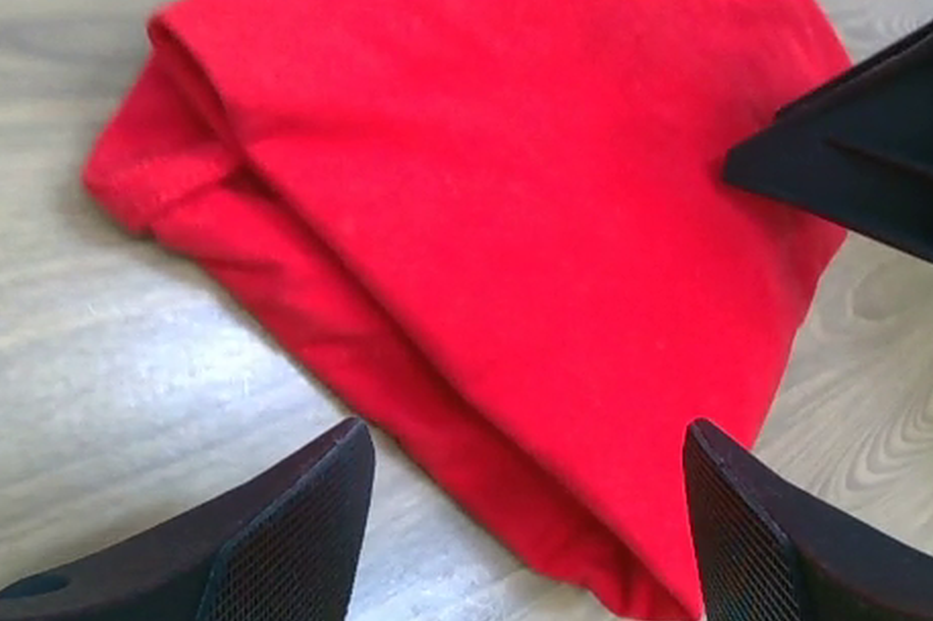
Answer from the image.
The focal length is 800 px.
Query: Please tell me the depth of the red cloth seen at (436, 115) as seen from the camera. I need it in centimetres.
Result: 21.5 cm
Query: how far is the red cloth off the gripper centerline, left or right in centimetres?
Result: left 2.6 cm
